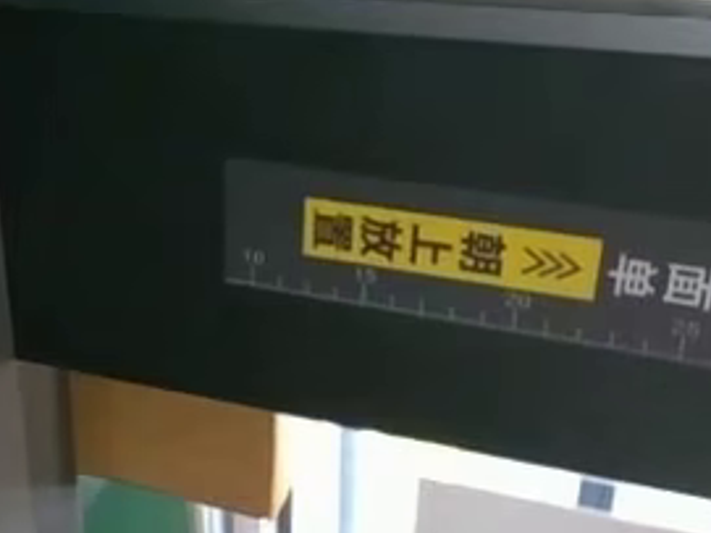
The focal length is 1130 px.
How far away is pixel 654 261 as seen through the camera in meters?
0.367

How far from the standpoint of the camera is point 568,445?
1.318 ft

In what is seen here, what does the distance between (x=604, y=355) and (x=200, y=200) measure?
141mm

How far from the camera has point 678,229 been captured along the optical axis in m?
0.361

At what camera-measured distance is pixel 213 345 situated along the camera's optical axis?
16.60 inches

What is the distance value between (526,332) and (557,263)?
2.7 centimetres

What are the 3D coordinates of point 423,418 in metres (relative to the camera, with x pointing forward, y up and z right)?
(0.411, -0.052, 0.021)

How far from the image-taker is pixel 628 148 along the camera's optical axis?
0.354 m

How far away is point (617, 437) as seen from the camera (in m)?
0.396

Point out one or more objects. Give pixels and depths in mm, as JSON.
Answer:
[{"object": "column", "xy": [615, 261], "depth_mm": 370}]

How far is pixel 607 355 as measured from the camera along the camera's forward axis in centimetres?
38.4

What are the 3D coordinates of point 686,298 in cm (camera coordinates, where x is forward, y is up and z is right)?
(37.0, -0.9, 9.6)

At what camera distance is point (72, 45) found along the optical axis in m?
0.383
